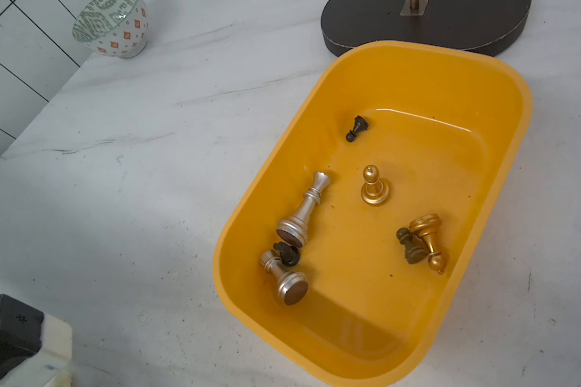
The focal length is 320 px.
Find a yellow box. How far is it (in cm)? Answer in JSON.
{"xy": [375, 377], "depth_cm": 17.5}
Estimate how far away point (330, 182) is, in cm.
29.7
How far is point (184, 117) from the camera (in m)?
0.41
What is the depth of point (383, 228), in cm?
27.3
